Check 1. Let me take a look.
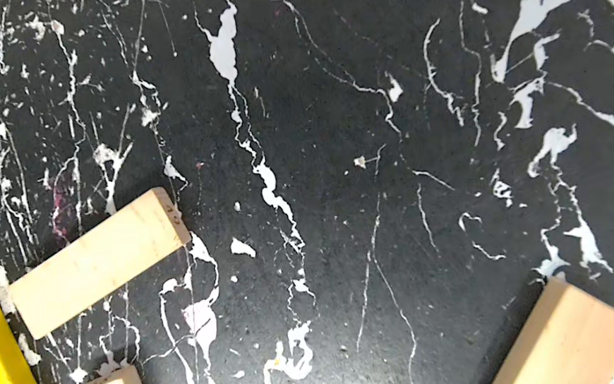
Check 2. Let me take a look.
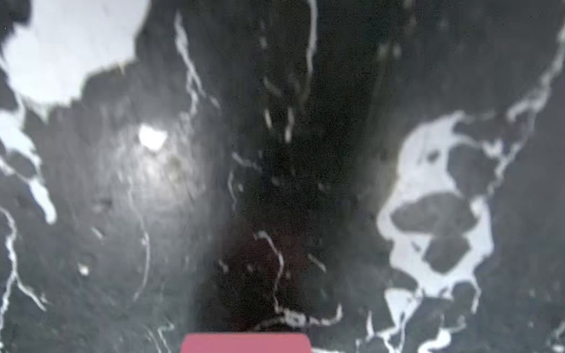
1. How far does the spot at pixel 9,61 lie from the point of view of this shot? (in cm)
~6.8 centimetres
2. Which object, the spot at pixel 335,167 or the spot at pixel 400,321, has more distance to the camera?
The spot at pixel 400,321
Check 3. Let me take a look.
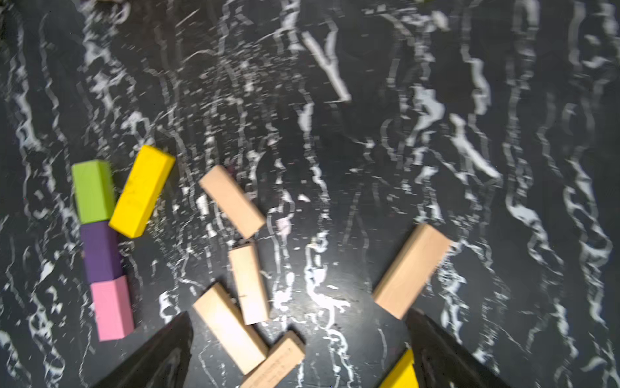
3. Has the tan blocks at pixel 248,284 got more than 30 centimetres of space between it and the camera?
No
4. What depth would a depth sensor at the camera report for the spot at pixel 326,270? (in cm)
~24.0 centimetres
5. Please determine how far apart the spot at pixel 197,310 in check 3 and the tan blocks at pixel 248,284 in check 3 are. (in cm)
~6.1 centimetres
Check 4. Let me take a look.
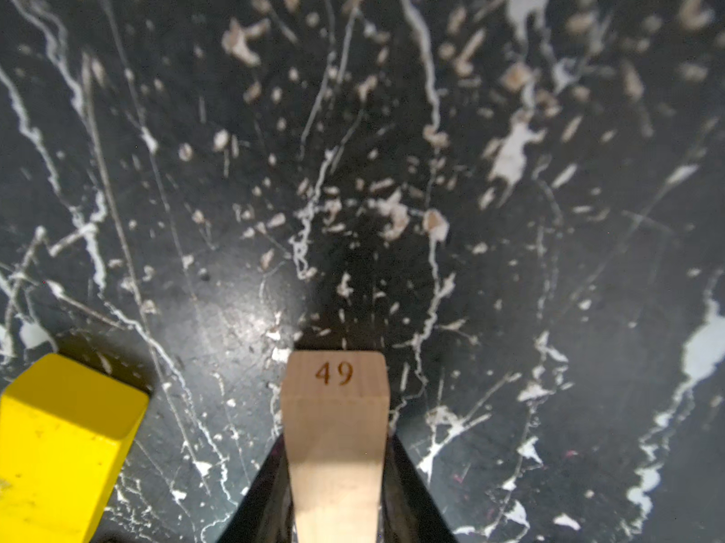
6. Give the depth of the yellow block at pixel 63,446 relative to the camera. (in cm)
~7.4 centimetres
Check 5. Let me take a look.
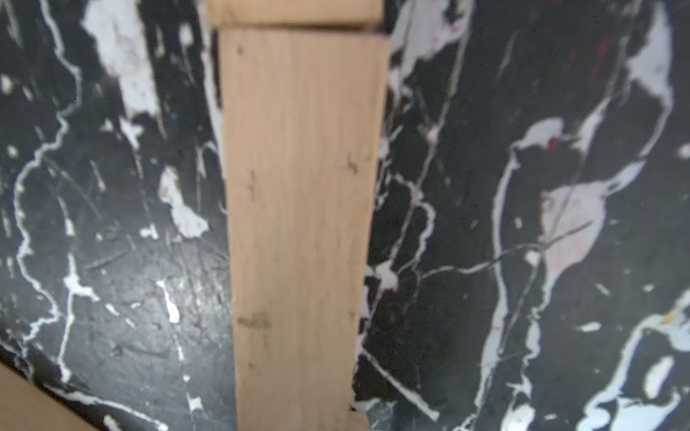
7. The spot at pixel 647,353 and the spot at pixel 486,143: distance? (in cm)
~6.7 centimetres
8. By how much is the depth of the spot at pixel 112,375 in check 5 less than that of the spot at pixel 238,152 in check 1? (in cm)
11.2 centimetres
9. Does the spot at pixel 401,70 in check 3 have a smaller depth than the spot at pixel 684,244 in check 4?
No
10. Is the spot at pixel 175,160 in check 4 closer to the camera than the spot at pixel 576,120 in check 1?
Yes
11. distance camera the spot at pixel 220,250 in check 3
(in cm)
~24.3 centimetres
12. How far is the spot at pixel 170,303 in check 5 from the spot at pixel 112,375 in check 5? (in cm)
~2.8 centimetres
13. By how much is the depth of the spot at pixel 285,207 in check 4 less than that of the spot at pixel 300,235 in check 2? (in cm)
2.2 centimetres
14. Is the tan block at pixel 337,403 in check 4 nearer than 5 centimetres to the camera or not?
No
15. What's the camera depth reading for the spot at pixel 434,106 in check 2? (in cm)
~7.1 centimetres
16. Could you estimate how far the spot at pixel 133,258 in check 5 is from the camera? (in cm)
~7.8 centimetres
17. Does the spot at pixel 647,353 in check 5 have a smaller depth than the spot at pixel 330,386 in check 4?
No
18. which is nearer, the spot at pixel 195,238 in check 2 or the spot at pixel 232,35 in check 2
The spot at pixel 232,35 in check 2
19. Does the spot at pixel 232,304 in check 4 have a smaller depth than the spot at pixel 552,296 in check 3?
Yes
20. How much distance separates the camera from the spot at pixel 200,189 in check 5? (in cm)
~7.4 centimetres
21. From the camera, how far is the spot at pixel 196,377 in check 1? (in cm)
~20.5 centimetres
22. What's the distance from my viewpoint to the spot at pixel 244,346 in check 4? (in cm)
~7.9 centimetres
